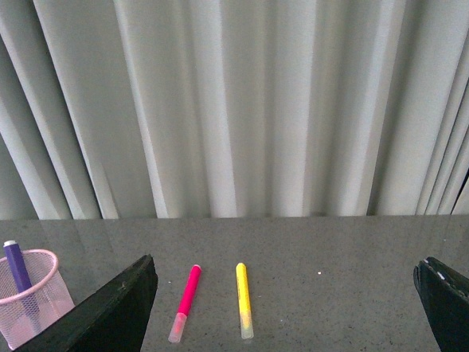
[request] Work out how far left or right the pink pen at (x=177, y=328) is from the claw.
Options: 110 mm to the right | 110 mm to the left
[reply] 110 mm to the left
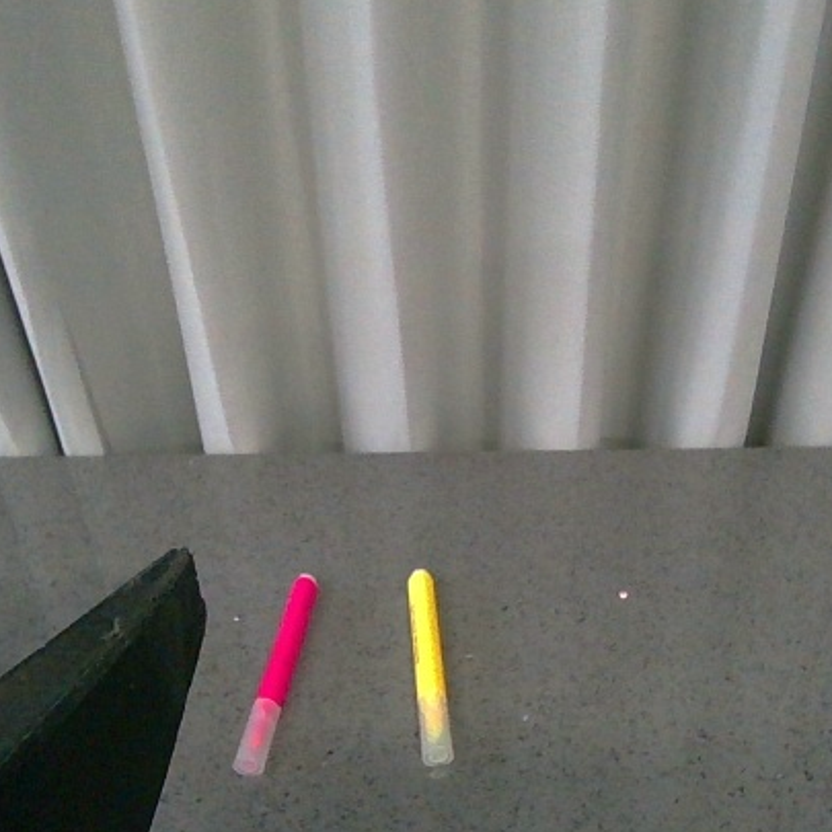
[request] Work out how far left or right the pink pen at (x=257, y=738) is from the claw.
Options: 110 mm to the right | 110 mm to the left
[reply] 110 mm to the left
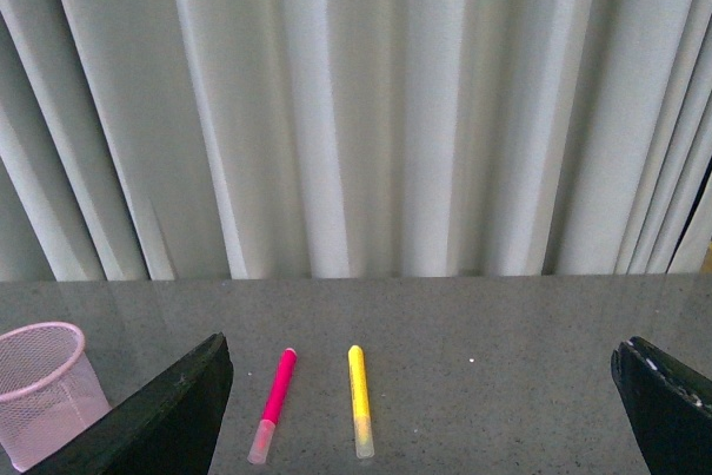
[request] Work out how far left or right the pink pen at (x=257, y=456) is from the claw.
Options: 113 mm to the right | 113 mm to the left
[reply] 113 mm to the left
